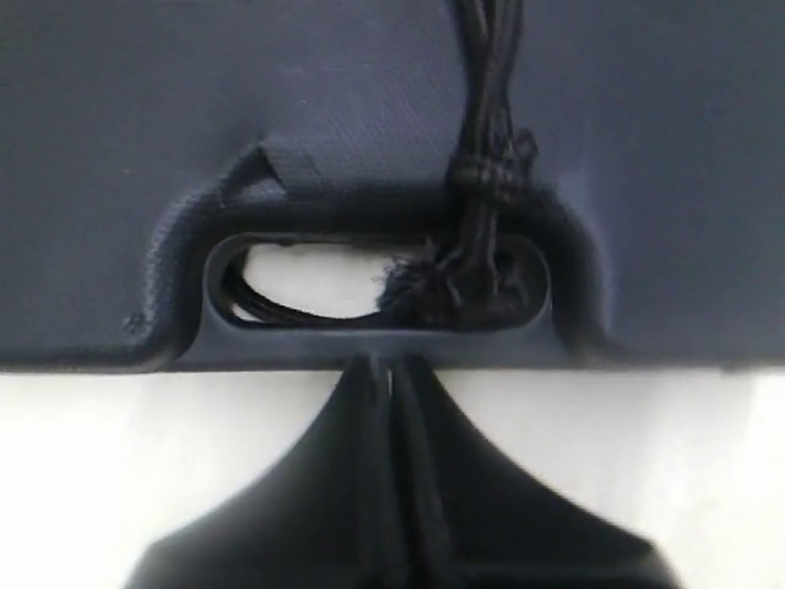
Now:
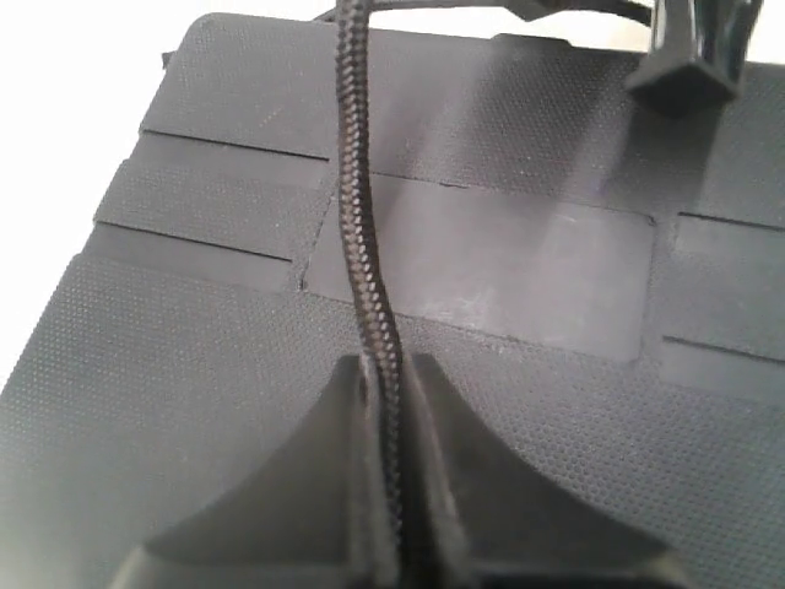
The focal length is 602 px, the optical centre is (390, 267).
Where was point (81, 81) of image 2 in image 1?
out of view
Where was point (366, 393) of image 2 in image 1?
on the gripper
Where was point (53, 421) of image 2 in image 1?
out of view
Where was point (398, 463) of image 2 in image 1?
on the gripper
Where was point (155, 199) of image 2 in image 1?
out of view
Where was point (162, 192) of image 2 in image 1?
out of view
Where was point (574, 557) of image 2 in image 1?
on the gripper
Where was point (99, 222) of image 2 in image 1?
out of view
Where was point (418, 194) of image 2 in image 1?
out of view
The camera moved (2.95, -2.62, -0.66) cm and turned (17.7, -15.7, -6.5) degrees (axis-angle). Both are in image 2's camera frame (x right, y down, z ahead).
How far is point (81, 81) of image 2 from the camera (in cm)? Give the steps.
Same point in image 1: out of view, so can't triangulate
Estimated depth ≈ 32.8 cm
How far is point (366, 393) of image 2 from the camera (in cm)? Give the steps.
Same point in image 1: it moves with the camera, so can't triangulate
Estimated depth ≈ 9.7 cm
